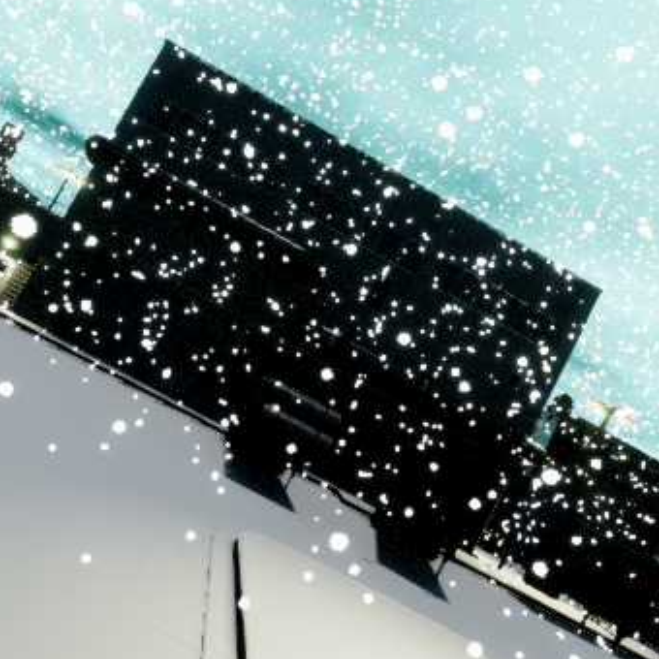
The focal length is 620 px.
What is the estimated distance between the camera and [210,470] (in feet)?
56.6

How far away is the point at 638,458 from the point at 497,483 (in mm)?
30591

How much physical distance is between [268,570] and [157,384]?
808 inches

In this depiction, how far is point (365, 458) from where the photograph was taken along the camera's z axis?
101 ft

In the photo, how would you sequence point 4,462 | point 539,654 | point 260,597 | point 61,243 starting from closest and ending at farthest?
point 260,597 → point 4,462 → point 539,654 → point 61,243

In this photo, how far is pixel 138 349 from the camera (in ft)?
95.6

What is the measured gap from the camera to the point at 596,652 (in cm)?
2291

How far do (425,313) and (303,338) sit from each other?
6417 millimetres

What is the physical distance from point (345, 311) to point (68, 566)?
962 inches

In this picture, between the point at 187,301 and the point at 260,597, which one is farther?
the point at 187,301

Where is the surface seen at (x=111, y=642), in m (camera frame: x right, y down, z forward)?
(-2.07, 2.95, 5.67)

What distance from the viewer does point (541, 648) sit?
17730mm

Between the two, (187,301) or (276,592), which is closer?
(276,592)

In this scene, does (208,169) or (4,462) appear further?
(208,169)

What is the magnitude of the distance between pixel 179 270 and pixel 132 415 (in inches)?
455

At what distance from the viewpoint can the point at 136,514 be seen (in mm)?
9805

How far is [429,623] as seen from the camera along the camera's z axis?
39.3 ft

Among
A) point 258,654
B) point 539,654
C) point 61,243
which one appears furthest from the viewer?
point 61,243

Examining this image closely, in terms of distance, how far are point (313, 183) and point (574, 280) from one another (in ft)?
46.9

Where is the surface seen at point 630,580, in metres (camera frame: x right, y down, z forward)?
(11.72, 9.86, 24.89)

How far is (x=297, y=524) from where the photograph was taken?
1633 cm

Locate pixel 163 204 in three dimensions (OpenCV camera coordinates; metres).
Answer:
(-8.03, -5.97, 29.43)

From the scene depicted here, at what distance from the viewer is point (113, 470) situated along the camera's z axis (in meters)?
11.7
